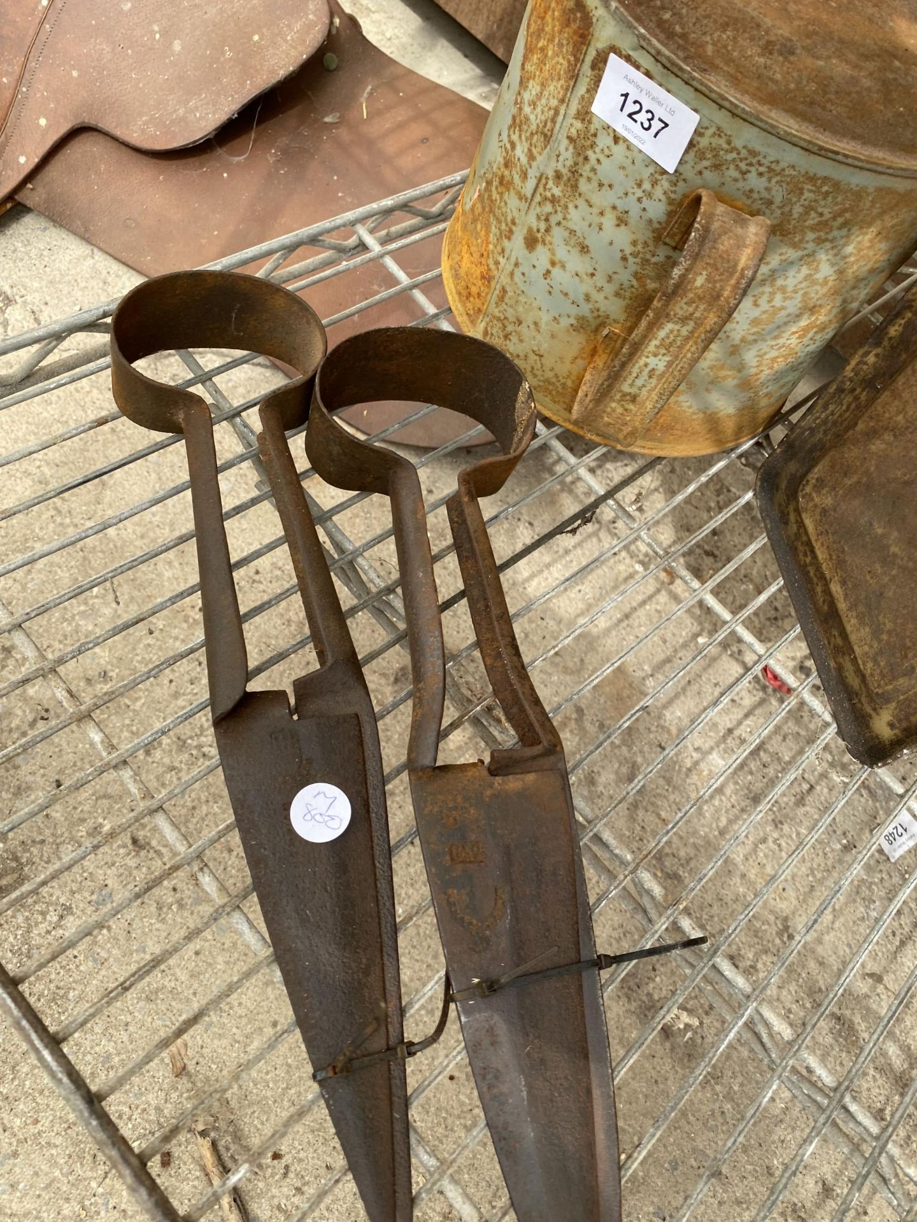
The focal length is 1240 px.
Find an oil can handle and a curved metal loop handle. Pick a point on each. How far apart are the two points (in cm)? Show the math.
Oil can handle: pixel (674, 319), depth ≈ 44.9 cm
Curved metal loop handle: pixel (192, 418), depth ≈ 49.0 cm
Offset across the image ≈ 18.5 cm
Depth offset = 49.0 - 44.9 = 4.1 cm
Straight-line distance = √(offset across the image² + depth offset²) = √(18.5² + 4.1²) = 18.9 cm
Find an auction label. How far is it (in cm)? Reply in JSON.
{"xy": [644, 112], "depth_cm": 42.6}
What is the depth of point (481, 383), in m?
0.53
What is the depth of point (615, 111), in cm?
43.5
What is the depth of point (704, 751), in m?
0.64
